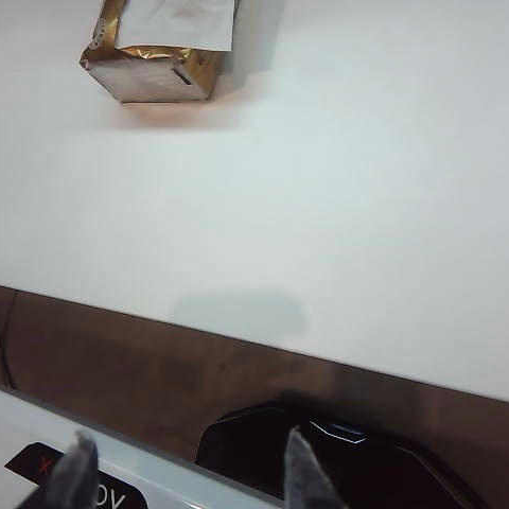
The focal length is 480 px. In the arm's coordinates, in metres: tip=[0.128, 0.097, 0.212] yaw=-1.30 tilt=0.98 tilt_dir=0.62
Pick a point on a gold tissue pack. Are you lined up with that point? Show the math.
Gold tissue pack: at (138, 73)
Spot straight below the gripper: (472, 433)
Gap right in the image: about -0.158 m
Gap up in the image: about 0.253 m
Image right, in the arm's axes = (cos(yaw), sin(yaw)) = (cos(-1.30), sin(-1.30)) = (0.267, -0.964)
Image up, in the arm's axes = (-sin(yaw), cos(yaw)) = (0.964, 0.267)
Move = gap right * image right + gap up * image up = -0.158 * (0.267, -0.964) + 0.253 * (0.964, 0.267) = (0.202, 0.220) m
Target = tip + move = (0.128, 0.097) + (0.202, 0.220) = (0.330, 0.317) m
Length of the move = sqrt(0.202^2 + 0.220^2) = 0.299 m
Lined up (within 0.02 m)? 0.299 >= 0.02, so no
